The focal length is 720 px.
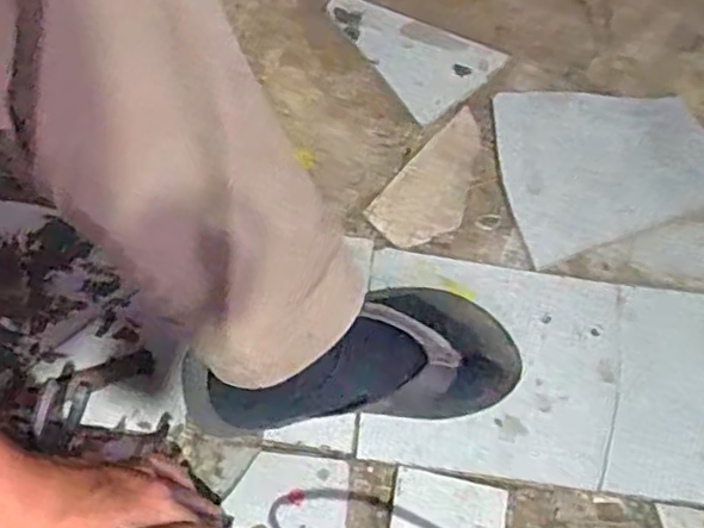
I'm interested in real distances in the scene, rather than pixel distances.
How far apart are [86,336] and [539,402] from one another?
385 mm

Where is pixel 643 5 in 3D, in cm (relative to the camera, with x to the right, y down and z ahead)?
(31.6, -28.2, 80.2)

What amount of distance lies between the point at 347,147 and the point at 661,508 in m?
0.416

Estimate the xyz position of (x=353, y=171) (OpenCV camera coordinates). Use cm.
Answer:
(0.1, -9.2, 70.8)

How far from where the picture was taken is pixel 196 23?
31.4 cm

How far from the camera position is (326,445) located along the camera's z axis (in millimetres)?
589

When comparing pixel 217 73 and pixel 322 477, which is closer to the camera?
pixel 217 73

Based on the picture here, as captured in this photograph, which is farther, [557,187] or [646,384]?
[557,187]

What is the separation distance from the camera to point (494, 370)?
593mm

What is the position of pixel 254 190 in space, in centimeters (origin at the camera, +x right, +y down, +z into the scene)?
(-5.3, -4.0, 39.1)

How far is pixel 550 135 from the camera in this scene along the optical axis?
0.729 m

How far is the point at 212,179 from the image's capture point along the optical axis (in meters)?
0.373

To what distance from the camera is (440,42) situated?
76.4 cm

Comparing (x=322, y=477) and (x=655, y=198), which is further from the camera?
(x=655, y=198)

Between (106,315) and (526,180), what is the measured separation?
0.411 m

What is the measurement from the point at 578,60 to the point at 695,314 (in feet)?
0.937

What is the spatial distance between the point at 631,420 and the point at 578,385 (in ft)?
0.162

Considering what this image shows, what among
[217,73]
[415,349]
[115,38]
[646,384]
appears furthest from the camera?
[646,384]

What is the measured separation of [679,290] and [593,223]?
0.094m

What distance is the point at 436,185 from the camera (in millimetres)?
700

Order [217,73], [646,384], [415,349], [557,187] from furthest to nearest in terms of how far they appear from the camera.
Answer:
[557,187] → [646,384] → [415,349] → [217,73]

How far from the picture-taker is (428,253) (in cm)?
67.0

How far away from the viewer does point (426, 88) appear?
747 millimetres
